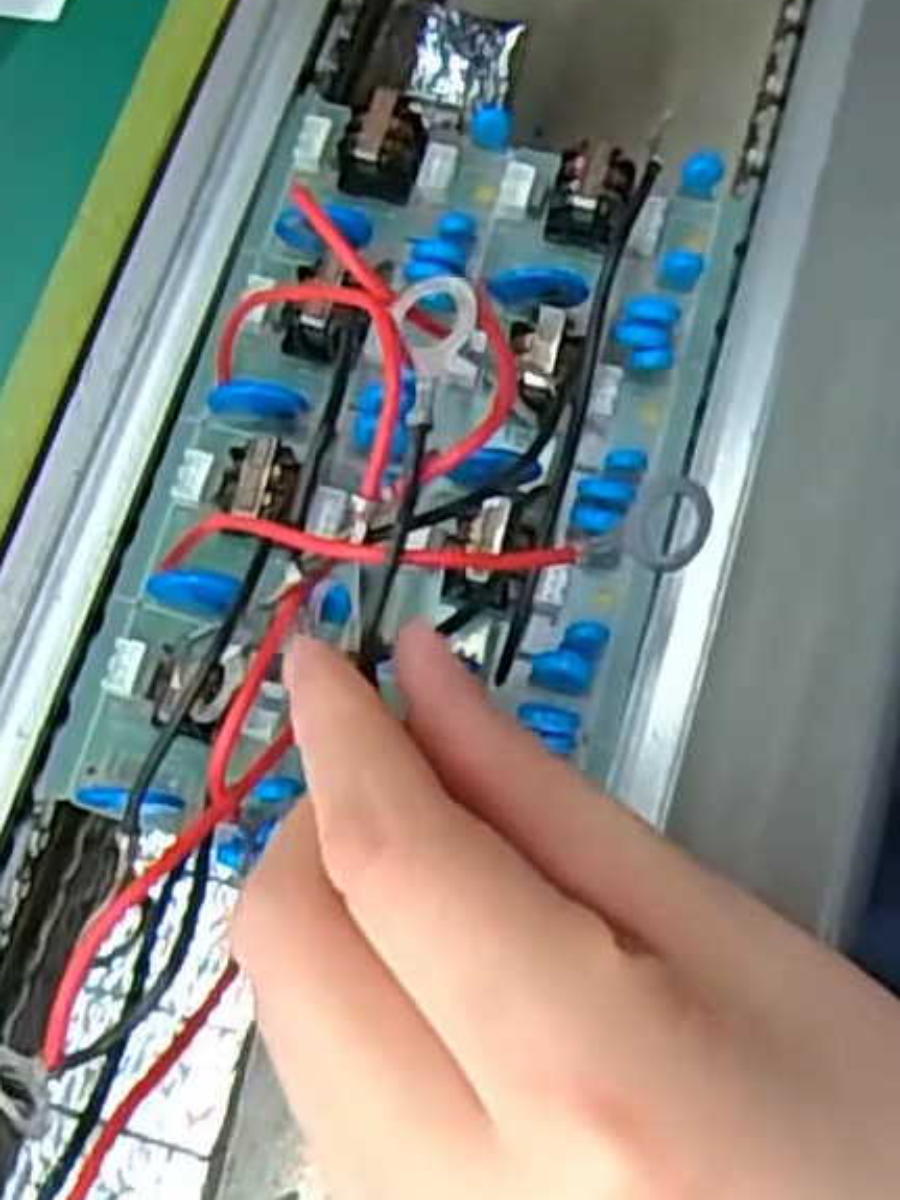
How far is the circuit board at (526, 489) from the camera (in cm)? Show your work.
Edge pixels: (429, 101), (144, 853)
True size ~ 15.8 cm
Size in pixels = sqrt((429 - 144)**2 + (853 - 101)**2) = 804 px
Focal length ~ 1360 px
Depth = focal length * true size / size in pixels = 1360 * 15.8 / 804 = 26.7 cm
